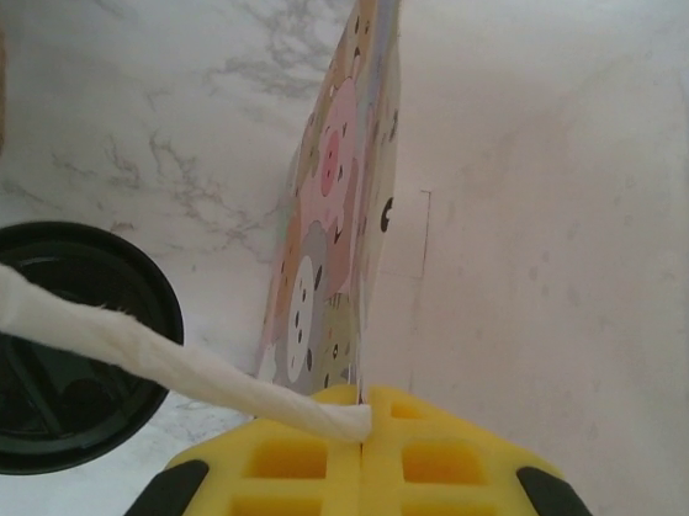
closest to lens, pixel 191,437 or the round black lid seen at 49,360: the round black lid seen at 49,360
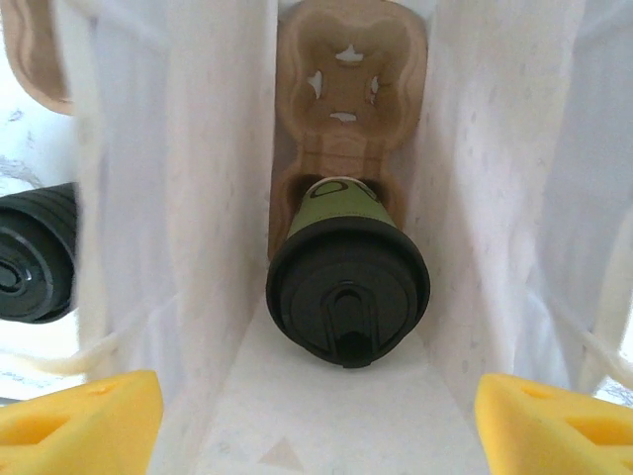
closest to lens, the two-pocket bagged carrier seen at 348,89 or the spare carrier seen at 28,45: the spare carrier
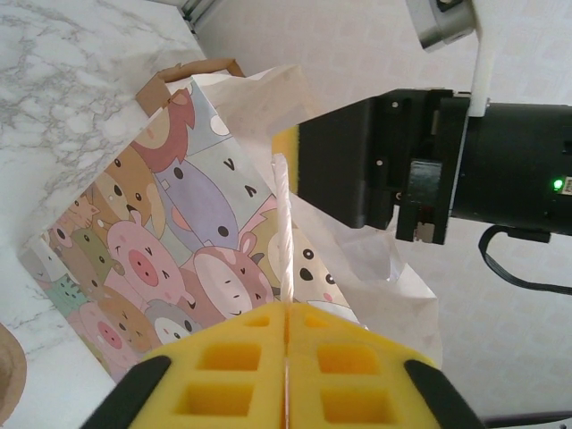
closest to lens, pixel 44,185 or pixel 393,140: pixel 393,140
